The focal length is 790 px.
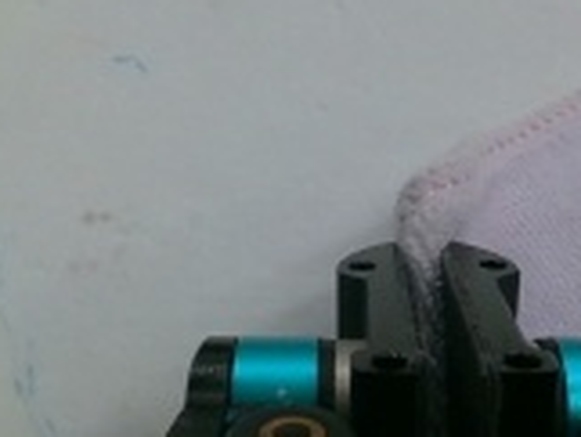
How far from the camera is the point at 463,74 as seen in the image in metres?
0.14

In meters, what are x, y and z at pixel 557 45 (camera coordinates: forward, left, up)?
(0.149, -0.051, 0.033)

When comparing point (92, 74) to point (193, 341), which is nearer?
point (193, 341)

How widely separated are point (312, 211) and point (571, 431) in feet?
0.20

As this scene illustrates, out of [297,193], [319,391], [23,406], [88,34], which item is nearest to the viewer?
[319,391]

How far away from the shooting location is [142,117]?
0.464ft

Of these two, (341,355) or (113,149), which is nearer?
(341,355)

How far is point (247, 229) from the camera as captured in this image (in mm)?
127

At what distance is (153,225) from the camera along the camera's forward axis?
0.419 feet

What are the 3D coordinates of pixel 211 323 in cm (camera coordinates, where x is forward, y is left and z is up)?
(11.7, 1.2, -1.6)

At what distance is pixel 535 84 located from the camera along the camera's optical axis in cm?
14.3

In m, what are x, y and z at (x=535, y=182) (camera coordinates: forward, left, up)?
(0.120, -0.038, 0.006)

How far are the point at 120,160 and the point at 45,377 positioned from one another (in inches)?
1.58

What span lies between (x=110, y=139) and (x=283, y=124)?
30 mm

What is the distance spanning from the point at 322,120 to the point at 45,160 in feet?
0.16

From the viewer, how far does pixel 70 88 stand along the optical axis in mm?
146

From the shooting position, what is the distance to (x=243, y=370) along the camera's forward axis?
81 mm

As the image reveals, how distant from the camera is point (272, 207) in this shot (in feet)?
0.42

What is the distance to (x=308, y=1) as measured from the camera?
15.8 centimetres

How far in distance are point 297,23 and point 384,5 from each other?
0.02 m

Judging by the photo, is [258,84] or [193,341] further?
[258,84]

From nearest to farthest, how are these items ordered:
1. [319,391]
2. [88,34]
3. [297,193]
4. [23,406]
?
[319,391]
[23,406]
[297,193]
[88,34]
